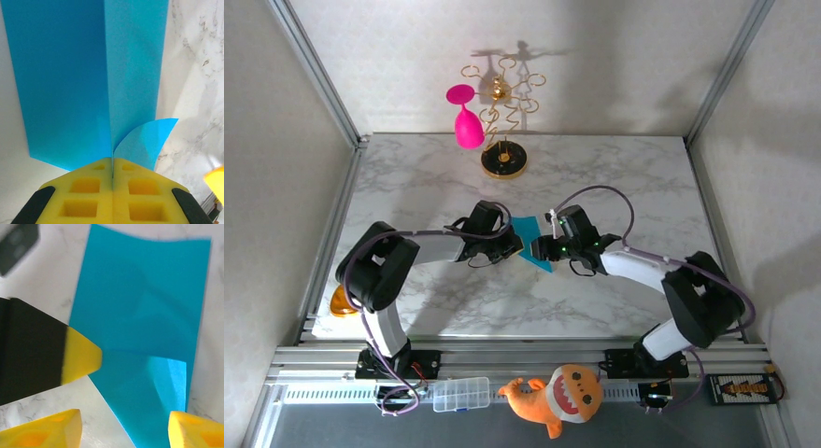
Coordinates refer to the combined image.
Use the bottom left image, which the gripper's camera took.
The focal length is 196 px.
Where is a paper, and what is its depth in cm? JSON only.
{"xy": [139, 319], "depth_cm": 16.6}
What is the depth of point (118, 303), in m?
0.178
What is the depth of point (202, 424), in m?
0.075
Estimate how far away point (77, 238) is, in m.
0.215
